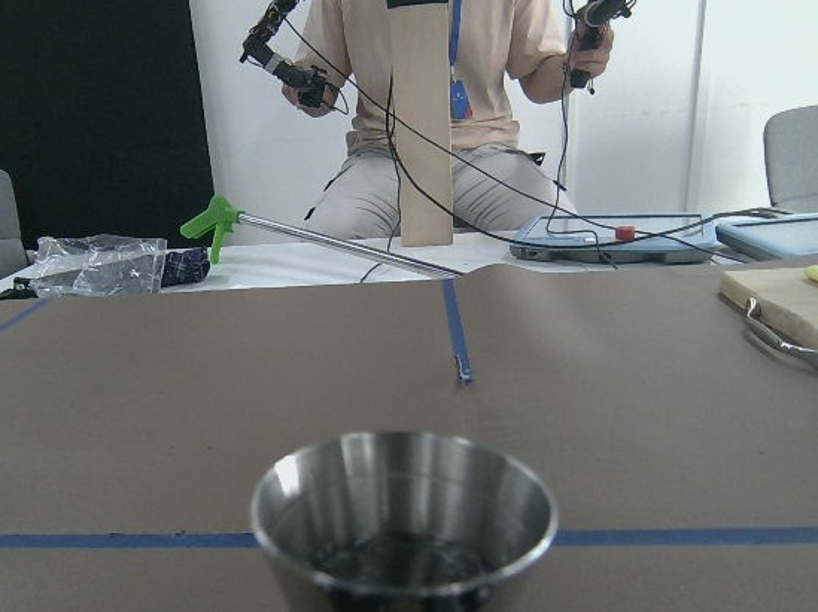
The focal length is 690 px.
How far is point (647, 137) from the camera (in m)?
2.418
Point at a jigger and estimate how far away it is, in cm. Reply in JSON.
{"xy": [403, 539], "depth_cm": 19.5}
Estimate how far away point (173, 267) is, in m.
1.102
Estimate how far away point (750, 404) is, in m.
0.378
